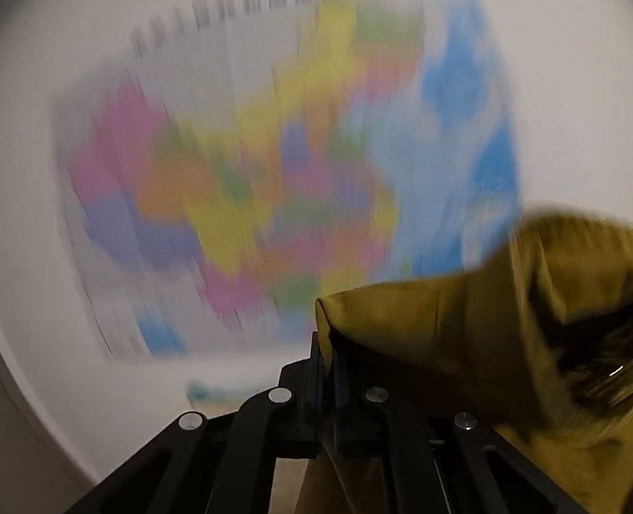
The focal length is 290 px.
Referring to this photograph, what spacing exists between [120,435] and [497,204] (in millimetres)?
1133

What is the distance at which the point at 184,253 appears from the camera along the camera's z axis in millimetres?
448

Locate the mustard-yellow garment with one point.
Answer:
(486, 343)

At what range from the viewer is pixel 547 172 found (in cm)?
38.1

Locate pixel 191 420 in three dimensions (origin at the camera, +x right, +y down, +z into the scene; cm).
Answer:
(-3.5, 4.4, 6.4)

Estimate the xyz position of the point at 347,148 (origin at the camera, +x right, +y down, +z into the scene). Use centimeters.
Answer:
(4.4, -15.8, 39.4)

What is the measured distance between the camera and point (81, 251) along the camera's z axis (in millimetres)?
456

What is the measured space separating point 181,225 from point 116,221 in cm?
14.9

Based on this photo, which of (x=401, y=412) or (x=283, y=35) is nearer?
(x=401, y=412)

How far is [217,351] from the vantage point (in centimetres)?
49.6

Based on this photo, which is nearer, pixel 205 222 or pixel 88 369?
pixel 205 222

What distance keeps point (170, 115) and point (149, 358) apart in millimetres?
479

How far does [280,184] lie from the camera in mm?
412

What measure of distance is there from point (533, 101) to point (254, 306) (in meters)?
0.622

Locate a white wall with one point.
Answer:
(593, 65)

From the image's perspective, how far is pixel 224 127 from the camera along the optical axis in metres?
0.390

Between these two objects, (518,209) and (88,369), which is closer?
(518,209)

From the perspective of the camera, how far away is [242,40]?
34.8 centimetres

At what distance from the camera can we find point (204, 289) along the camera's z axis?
0.463m
